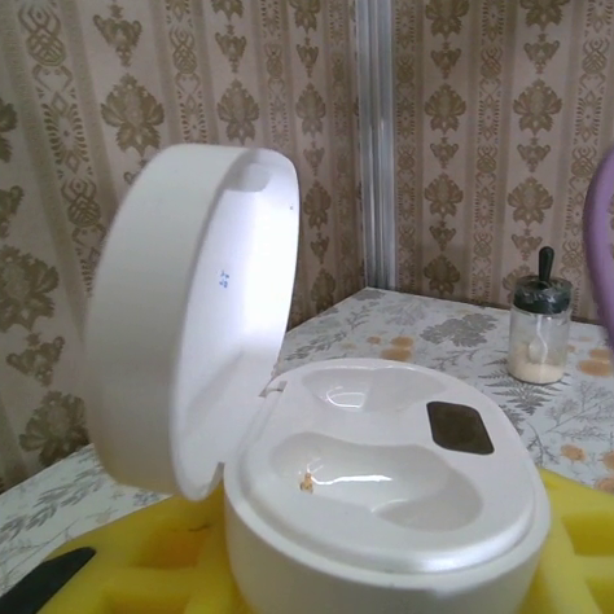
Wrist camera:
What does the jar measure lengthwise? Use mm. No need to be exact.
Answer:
118 mm.
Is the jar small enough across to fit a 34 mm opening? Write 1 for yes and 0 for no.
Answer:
0
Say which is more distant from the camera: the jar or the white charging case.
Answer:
The jar.
